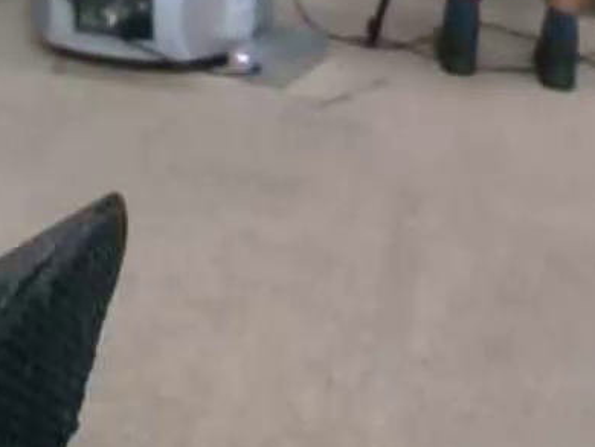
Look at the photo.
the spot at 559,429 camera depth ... 82.5 centimeters
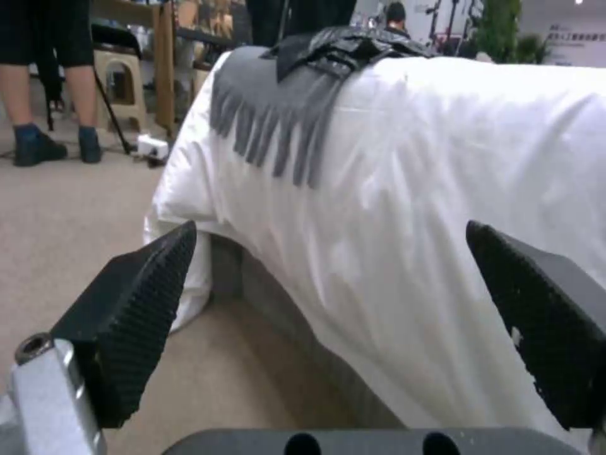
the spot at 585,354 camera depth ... 7.3 centimeters
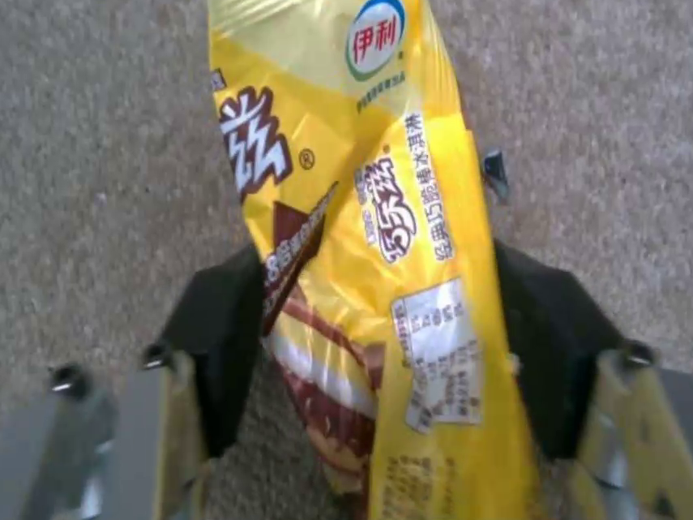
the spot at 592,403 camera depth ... 8.1 centimeters
